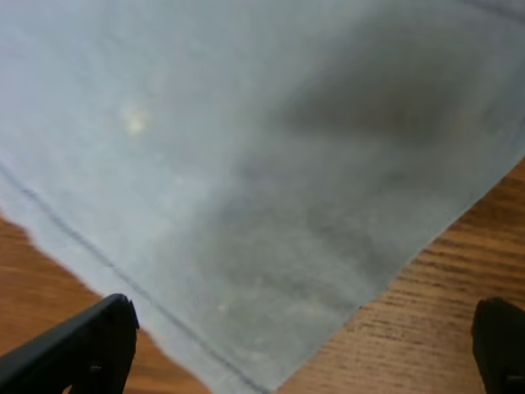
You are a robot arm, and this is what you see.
> Tell me how much farther the gripper must advance to line up with the grey garment seen at [235, 118].
approx. 5.1 cm
> does the gripper's pointing line pass within 1.7 cm of the grey garment seen at [235, 118]
nope
